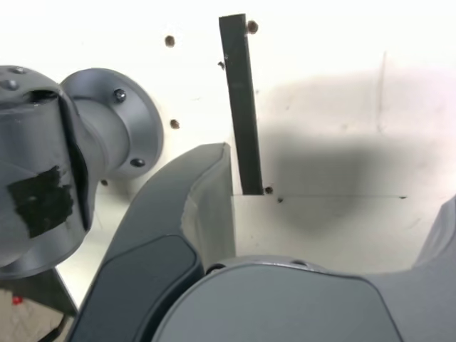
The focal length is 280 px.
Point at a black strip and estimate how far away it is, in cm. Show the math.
Pixel: (241, 107)
Edges: (231, 16), (251, 195)
Size in pixels = sqrt((251 - 231)^2 + (195 - 16)^2) = 180 px
Real size: about 14.9 cm
Distance from the camera = focal length * real size / size in pixels = 280 * 14.9 / 180 = 23.2 cm
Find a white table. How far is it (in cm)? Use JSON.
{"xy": [341, 42], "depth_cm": 18.9}
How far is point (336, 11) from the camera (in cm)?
18.2
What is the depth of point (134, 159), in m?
0.253
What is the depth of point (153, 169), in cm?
27.2
